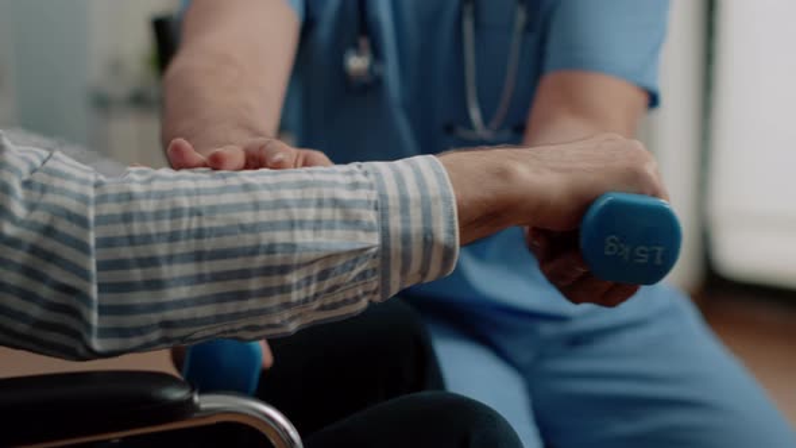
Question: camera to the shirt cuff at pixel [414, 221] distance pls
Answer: That's 1.008 metres.

